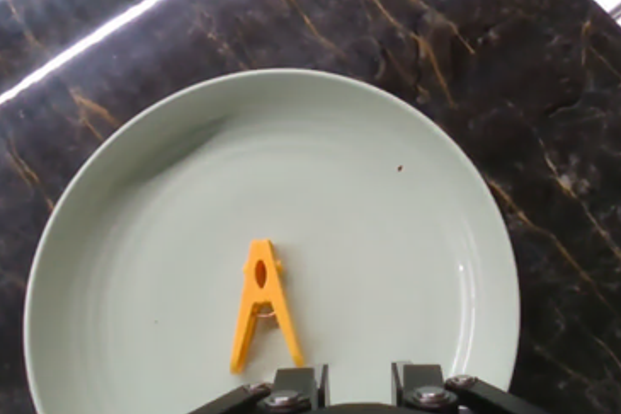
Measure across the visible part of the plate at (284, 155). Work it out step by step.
Real size ≈ 19.2 cm
Edges: (26, 300), (494, 204)
Apparent size = √((494 - 26)² + (300 - 204)²) = 478 px
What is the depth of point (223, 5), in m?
0.38
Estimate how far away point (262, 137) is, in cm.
34.7
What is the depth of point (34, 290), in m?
0.31
